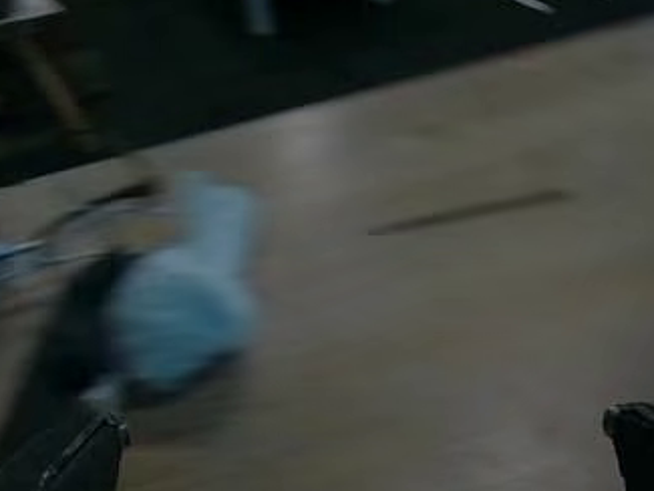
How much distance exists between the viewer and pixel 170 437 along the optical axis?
0.270 metres

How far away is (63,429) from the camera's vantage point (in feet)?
0.304

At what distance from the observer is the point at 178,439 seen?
0.269 m

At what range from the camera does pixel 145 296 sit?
291mm

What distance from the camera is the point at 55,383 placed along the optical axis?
29.4 cm

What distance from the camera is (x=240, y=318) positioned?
302 millimetres

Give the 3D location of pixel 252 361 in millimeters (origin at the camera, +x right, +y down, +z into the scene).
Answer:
(-27, 42, 297)

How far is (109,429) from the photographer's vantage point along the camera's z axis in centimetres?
10.0

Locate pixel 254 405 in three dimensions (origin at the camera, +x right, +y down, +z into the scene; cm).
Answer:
(-2.5, 5.4, 27.7)

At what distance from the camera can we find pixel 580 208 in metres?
0.365

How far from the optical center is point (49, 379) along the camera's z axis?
29.6cm
